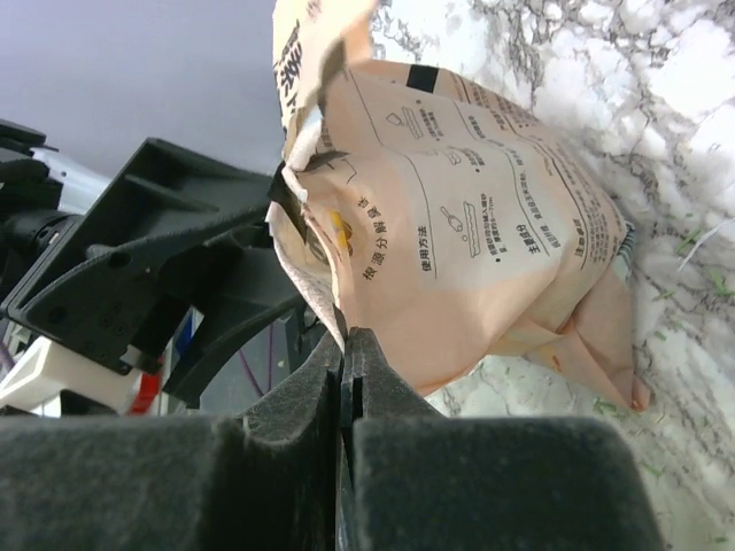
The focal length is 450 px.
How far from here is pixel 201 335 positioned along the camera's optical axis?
0.854 feet

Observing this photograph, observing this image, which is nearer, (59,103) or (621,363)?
(621,363)

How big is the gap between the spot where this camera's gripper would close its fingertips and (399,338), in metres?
0.022

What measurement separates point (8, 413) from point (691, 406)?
0.320m

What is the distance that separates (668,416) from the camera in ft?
0.720

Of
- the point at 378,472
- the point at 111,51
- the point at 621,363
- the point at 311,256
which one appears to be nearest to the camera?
the point at 378,472

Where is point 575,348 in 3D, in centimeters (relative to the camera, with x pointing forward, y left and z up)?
(23.3, -10.7, -3.7)

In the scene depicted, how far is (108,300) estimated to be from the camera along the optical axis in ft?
0.659

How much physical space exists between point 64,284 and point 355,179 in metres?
0.127

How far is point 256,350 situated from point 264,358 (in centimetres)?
4.0

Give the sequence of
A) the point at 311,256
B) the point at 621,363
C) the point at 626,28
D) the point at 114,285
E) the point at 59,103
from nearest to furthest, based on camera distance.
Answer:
the point at 311,256 → the point at 114,285 → the point at 621,363 → the point at 626,28 → the point at 59,103

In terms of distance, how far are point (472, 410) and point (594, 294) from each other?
13.0 cm

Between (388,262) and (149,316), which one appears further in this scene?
(149,316)

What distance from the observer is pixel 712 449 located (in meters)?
0.202

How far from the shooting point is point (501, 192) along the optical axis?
7.47 inches

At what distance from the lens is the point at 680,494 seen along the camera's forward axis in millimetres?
209

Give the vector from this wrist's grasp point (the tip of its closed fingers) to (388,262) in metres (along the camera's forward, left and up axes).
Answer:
(0.014, -0.014, 0.024)

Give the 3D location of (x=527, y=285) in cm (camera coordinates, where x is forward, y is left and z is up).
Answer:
(18.1, -6.3, -0.3)

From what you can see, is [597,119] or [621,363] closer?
[621,363]

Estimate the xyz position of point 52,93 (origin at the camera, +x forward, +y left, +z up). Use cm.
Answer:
(64.6, 45.9, 26.6)

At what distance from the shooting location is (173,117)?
0.714m

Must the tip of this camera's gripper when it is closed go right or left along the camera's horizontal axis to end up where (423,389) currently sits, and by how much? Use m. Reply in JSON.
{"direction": "right", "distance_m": 0.026}

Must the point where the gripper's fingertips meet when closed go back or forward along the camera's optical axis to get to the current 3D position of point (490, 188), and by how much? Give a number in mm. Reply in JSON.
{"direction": "forward", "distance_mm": 39}

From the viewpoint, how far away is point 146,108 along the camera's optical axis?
694 millimetres

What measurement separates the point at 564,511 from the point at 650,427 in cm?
24.1

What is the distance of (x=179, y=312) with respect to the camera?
0.859 feet

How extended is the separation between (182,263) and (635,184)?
261mm
